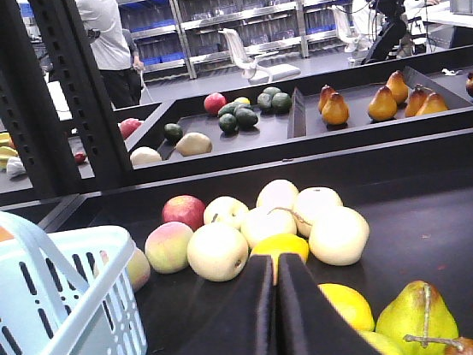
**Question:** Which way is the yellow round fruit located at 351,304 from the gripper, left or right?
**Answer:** right

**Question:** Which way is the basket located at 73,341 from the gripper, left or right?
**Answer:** left

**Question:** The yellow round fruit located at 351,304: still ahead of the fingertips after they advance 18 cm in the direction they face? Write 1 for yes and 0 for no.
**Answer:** 1

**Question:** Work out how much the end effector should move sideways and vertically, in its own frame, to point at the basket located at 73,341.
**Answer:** left by 0.15 m / down by 0.17 m

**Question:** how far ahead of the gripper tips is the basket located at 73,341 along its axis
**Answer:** about 0.16 m

